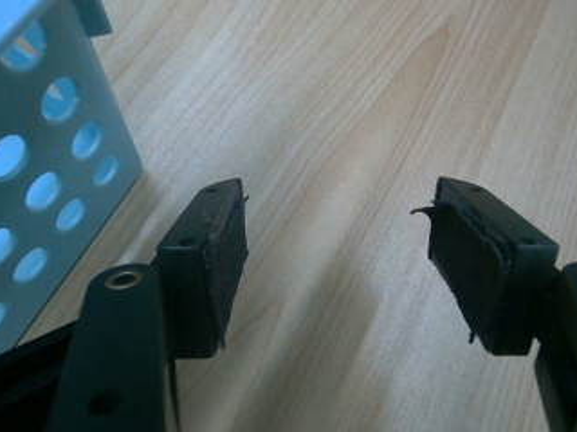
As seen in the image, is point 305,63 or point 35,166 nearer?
point 35,166

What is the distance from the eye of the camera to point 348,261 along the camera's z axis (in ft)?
0.42

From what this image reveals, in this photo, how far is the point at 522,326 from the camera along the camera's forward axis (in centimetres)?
7.4

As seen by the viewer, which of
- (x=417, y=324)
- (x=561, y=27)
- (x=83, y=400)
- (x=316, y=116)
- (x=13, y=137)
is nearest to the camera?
(x=83, y=400)

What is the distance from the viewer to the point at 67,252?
113 millimetres

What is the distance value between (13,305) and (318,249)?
0.276 ft

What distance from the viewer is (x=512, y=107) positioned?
16.0 centimetres

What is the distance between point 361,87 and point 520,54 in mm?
81

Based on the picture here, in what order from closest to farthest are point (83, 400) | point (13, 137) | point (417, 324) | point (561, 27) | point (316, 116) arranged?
point (83, 400) → point (13, 137) → point (417, 324) → point (316, 116) → point (561, 27)

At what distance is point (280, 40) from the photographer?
161 millimetres

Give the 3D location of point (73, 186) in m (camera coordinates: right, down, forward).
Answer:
(-0.053, -0.007, 0.100)

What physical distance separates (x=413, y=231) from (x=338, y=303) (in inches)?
1.49

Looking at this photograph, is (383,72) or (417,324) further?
(383,72)

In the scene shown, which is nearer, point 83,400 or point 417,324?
point 83,400

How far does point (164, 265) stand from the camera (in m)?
0.07

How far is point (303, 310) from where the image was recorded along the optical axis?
0.12 m

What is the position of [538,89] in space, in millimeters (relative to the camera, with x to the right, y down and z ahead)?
(111, -56, 165)

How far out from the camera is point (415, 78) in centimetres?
16.1

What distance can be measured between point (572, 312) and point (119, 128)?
0.359ft

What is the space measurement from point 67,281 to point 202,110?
0.237 feet

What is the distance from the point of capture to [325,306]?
123mm

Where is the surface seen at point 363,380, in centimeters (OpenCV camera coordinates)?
(2.3, 5.0, 11.6)

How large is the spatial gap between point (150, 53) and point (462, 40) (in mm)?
134
